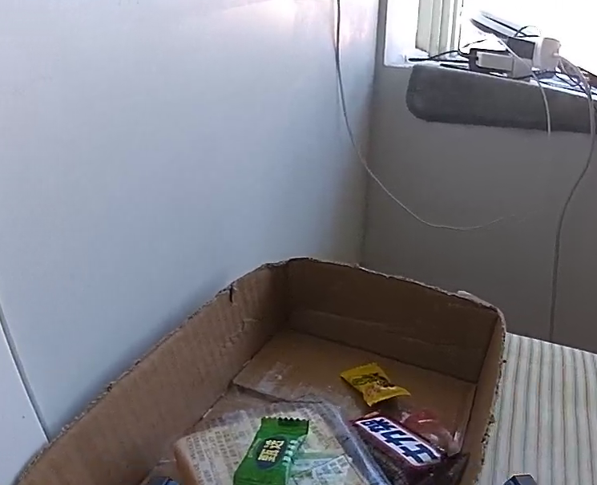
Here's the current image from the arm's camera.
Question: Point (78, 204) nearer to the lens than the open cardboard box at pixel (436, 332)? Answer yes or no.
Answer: yes

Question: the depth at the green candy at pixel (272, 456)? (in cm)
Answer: 20.1 centimeters

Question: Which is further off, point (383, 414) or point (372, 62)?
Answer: point (372, 62)

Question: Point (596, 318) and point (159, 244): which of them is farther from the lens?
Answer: point (596, 318)

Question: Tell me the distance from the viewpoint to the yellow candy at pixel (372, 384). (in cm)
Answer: 29.9 centimeters

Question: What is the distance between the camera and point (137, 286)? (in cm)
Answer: 26.0 centimeters

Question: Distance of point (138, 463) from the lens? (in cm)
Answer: 23.3 centimeters

